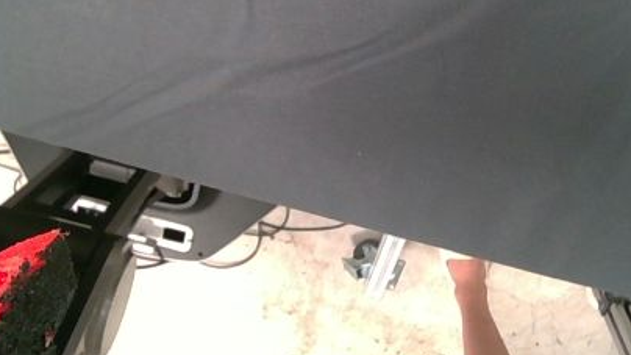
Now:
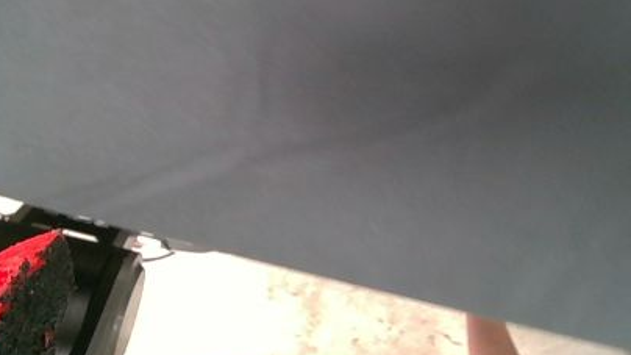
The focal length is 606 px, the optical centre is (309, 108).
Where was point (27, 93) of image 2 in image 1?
[19, 10]
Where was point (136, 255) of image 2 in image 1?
[127, 241]
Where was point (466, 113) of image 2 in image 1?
[448, 26]
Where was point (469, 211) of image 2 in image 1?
[454, 135]
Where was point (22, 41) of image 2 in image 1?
out of view
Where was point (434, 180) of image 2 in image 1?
[419, 101]
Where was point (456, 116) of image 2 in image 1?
[439, 30]
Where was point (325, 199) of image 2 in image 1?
[312, 123]
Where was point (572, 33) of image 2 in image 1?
out of view
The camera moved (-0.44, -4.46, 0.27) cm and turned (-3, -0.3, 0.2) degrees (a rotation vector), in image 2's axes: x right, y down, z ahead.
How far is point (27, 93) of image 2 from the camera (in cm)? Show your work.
In image 1: (19, 10)
Lens distortion: small
With the camera's turn undone = (19, 10) rotated by (3, 0.3, -0.2) degrees = (20, -22)
Parallax in y = -22 − 93 = -115 px
Pixels from centre = -22 − 108 = -130 px
Depth = (focal length × move down − pixels from centre × move ahead) / parallax = (606 × (-4.46) − (-130) × 0.27) / (-115) = (-2702.76 − (-35.1)) / (-115) = -2667.66 / (-115) = 23.2 cm
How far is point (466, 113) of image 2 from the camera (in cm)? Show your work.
In image 1: (448, 26)
Lens distortion: small
With the camera's turn undone = (448, 26) rotated by (3, 0.3, -0.2) degrees = (452, -7)
Parallax in y = -7 − 113 = -120 px
Pixels from centre = -7 − 108 = -115 px
Depth = (focal length × move down − pixels from centre × move ahead) / parallax = (606 × (-4.46) − (-115) × 0.27) / (-120) = (-2702.76 − (-31.05)) / (-120) = -2671.71 / (-120) = 22.3 cm
